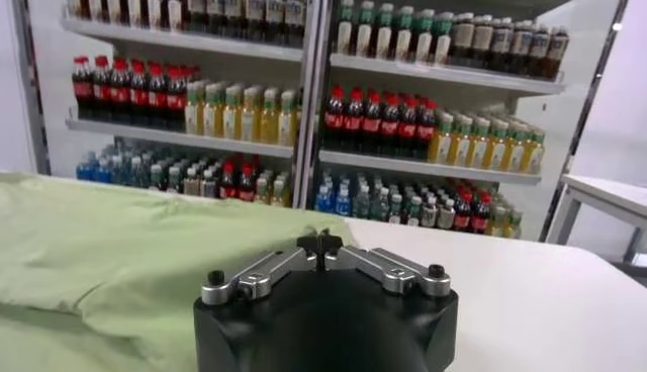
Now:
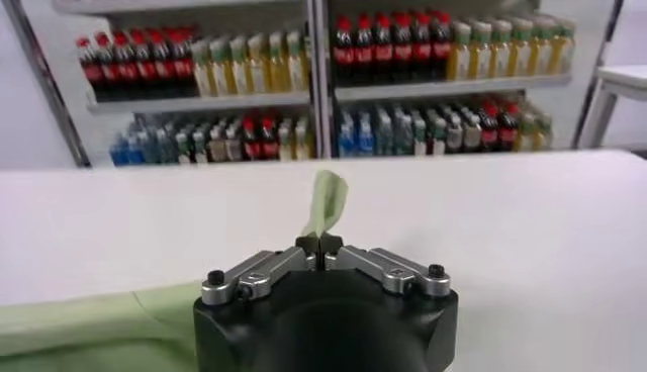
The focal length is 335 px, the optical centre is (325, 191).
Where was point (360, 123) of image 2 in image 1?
[339, 187]
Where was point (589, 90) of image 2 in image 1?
[556, 193]
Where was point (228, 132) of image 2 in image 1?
[206, 172]
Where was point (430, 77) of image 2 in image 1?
[411, 155]
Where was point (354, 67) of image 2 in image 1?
[341, 133]
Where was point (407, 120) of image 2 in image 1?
[385, 192]
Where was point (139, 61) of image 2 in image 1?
[132, 87]
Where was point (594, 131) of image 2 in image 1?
[560, 234]
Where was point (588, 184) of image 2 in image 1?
[556, 278]
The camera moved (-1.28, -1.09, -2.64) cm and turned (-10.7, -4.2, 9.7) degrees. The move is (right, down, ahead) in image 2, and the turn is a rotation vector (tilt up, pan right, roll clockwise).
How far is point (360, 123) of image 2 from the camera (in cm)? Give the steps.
Same point in image 1: (339, 187)
Lens distortion: small
Corrected for the turn = (339, 187) rotated by (10.7, 4.2, -9.7) degrees = (358, 119)
Disparity in y = 119 - 123 = -4 px, too small to triangulate
Estimated depth ≈ 140.8 cm
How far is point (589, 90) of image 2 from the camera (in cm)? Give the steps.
Same point in image 1: (556, 193)
Lens distortion: small
Corrected for the turn = (556, 193) rotated by (10.7, 4.2, -9.7) degrees = (593, 83)
Disparity in y = 83 - 90 = -7 px, too small to triangulate
Estimated depth ≈ 118.7 cm
